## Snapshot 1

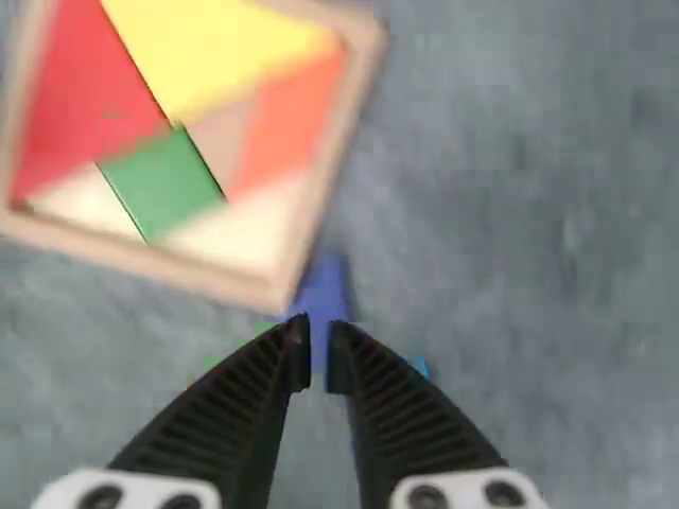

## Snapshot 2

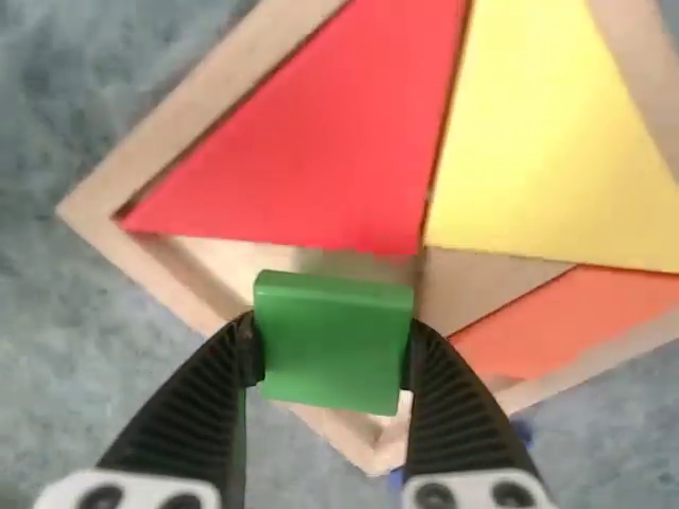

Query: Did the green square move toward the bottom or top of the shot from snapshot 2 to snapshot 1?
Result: Top.
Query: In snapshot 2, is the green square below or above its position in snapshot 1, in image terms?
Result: Below.
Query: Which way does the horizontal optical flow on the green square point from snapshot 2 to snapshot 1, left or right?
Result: Left.
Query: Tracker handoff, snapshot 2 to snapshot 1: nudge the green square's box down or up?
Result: Up.
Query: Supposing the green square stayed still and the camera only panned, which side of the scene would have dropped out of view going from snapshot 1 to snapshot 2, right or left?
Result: Right.
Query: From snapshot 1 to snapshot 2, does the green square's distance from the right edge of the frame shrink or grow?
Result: Shrink.
